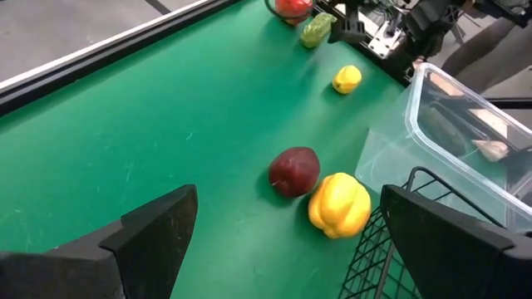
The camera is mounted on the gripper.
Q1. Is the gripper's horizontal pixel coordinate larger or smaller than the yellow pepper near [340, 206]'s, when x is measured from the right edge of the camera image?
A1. larger

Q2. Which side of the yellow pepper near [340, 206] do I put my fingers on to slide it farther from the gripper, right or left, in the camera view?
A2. left

